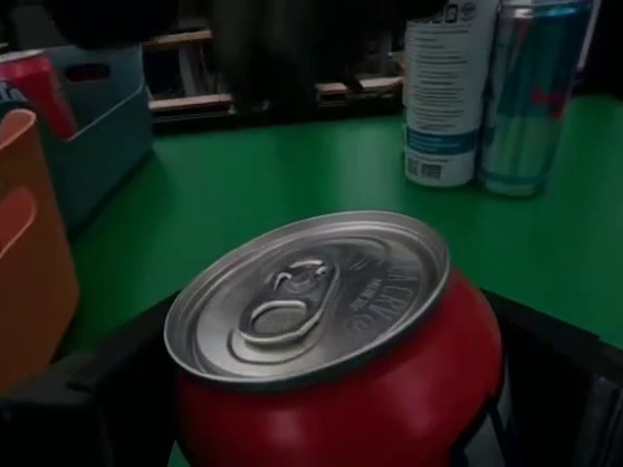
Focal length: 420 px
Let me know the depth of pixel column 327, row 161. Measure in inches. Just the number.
16.5
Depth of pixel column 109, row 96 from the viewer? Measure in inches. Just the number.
18.9
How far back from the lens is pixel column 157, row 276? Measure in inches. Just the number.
11.1
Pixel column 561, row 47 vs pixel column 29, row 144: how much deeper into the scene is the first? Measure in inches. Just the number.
2.8
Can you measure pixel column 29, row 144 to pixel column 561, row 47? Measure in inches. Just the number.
12.3
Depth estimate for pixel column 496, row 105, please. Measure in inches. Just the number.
12.1
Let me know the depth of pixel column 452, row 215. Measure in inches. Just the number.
12.5
